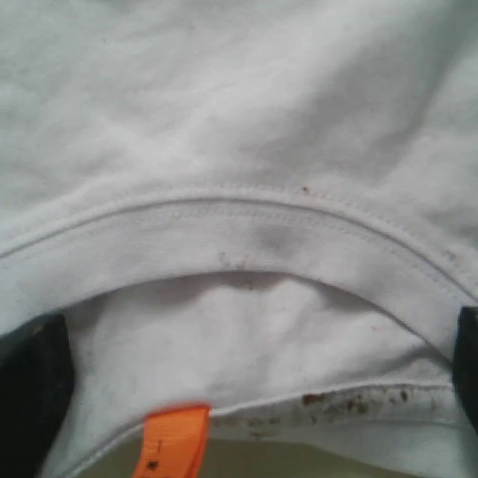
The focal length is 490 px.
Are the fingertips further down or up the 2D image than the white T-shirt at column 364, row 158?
Down.

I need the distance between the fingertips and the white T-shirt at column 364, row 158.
Around 5.4 cm.

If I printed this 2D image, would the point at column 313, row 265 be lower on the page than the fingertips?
No.

